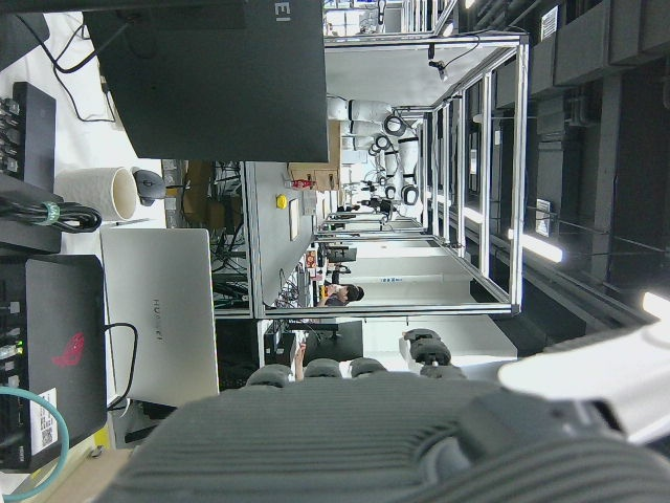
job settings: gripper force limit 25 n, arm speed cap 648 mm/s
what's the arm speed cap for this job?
the arm speed cap is 648 mm/s.

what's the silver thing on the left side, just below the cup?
it's a silver huawei laptop.

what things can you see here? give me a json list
["laptop", "cup", "computer mouse", "monitor", "cables", "robot arms", "metal frame", "ceiling lights", "person"]

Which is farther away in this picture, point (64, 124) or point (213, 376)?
The more distant is point (213, 376).

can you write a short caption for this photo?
sideways view of a busy robotics lab

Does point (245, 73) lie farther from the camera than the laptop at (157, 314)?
No

